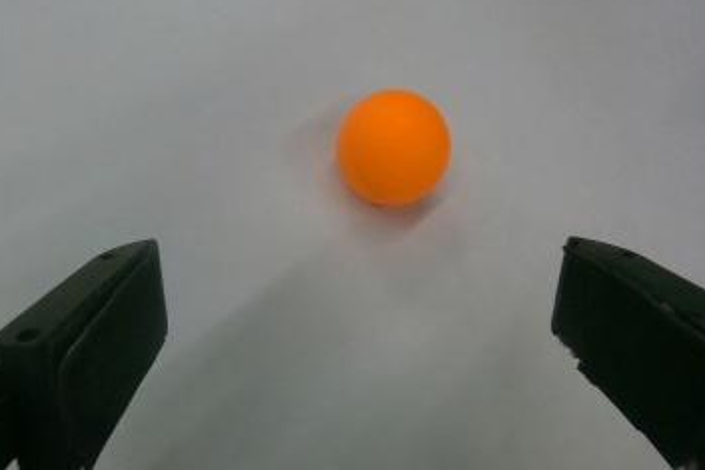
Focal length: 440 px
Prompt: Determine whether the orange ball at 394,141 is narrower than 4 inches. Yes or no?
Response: Yes

